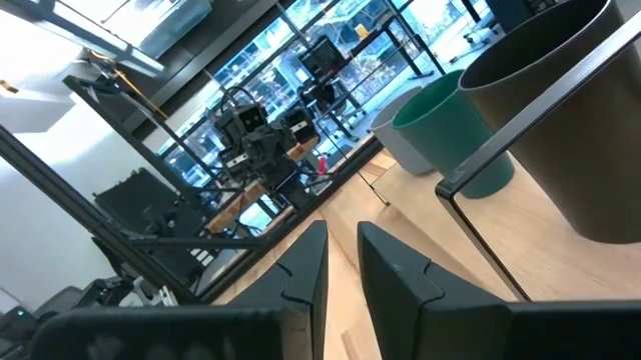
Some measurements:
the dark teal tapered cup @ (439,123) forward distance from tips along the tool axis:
17.6 cm
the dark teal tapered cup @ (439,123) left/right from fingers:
9.0 cm to the right
